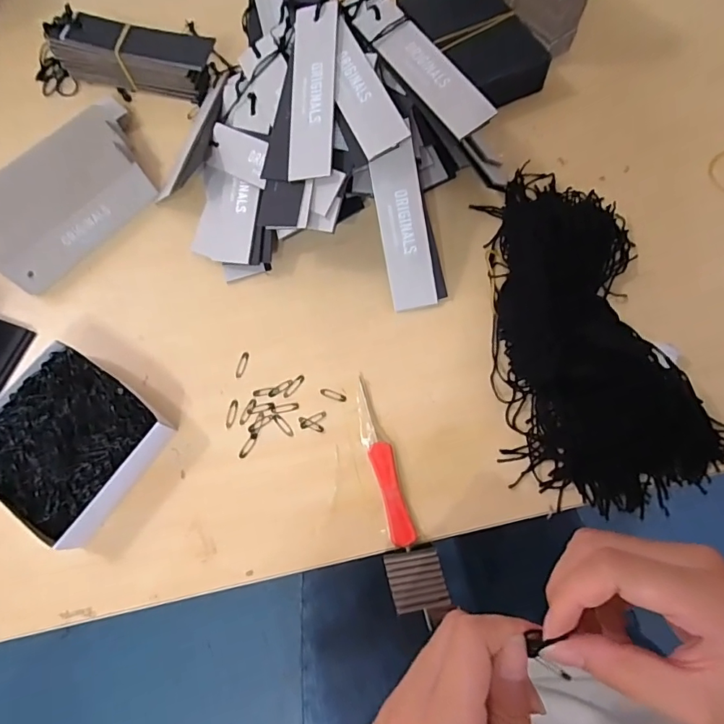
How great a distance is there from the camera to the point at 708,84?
41.3 cm

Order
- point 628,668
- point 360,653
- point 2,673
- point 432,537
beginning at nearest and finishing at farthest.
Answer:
point 628,668 → point 432,537 → point 360,653 → point 2,673

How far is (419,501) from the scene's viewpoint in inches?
12.07

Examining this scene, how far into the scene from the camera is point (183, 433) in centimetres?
33.0

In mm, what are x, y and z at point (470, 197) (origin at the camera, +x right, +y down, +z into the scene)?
(87, -131, 381)

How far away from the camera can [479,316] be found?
0.342 metres

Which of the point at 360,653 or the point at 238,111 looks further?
the point at 360,653

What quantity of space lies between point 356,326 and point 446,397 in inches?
3.24

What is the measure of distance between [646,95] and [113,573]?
55.6 centimetres

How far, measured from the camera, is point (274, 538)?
12.08 inches

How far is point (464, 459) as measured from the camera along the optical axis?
1.034ft

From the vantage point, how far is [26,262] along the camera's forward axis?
359 millimetres

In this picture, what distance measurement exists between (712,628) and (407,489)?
167mm

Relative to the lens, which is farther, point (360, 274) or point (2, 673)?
point (2, 673)

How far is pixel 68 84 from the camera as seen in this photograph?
443 mm

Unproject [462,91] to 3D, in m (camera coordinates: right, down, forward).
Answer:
(0.068, -0.182, 0.321)

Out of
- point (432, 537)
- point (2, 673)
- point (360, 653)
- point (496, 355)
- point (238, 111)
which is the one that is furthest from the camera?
point (2, 673)

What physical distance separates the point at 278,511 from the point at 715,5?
0.590m

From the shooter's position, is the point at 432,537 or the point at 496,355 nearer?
the point at 432,537

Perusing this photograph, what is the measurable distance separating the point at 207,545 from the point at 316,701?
0.241 metres

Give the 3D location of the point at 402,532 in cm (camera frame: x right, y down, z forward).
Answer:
(2.5, 10.6, 29.7)

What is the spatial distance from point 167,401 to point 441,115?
27.2 centimetres

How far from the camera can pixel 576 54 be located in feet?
1.385
